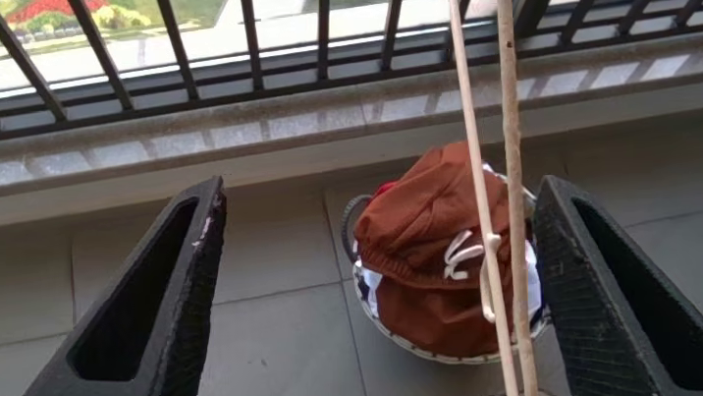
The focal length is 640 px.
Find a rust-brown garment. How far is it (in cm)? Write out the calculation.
Location: (417, 215)
Edge pixels: (408, 172), (436, 352)
Span in the image = sqrt((436 - 408)**2 + (352 - 172)**2) = 182 px
Real span ~ 29.8 cm
Distance from the camera = focal length * real span / span in the image = 640 * 29.8 / 182 = 104.8 cm
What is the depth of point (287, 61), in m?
1.269
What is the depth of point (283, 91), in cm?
128.1
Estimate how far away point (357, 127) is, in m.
1.325
